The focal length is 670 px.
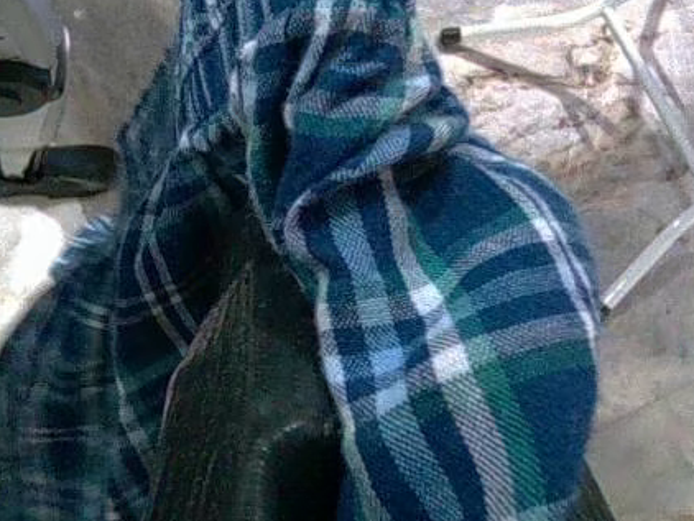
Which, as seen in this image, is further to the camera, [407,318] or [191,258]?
[191,258]

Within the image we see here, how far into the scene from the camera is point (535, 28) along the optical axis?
104.8cm

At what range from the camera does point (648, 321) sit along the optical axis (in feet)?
3.433

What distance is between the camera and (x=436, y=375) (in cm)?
6.0

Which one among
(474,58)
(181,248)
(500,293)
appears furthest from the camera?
(474,58)

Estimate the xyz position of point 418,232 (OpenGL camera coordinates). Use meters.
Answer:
(0.007, 0.003, -0.069)

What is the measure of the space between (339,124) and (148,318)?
0.168 feet

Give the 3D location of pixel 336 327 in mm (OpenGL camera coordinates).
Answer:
(-1, -6, -63)

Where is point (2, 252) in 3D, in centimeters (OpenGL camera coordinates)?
(-42.4, 0.9, -78.6)

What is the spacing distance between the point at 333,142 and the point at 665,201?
1165 mm

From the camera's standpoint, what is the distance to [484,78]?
1061mm

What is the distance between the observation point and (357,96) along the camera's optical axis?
0.228 ft

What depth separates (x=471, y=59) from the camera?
1.060 metres

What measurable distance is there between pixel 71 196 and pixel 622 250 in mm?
809

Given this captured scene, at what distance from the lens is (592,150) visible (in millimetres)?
1093

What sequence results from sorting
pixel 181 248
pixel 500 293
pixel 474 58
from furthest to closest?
pixel 474 58 → pixel 181 248 → pixel 500 293

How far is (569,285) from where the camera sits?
2.48 inches

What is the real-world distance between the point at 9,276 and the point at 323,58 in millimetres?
820

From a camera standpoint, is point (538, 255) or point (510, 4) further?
point (510, 4)

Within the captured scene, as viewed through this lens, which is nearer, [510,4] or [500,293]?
[500,293]

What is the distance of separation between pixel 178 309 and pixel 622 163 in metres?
1.119

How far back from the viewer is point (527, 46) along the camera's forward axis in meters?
1.102
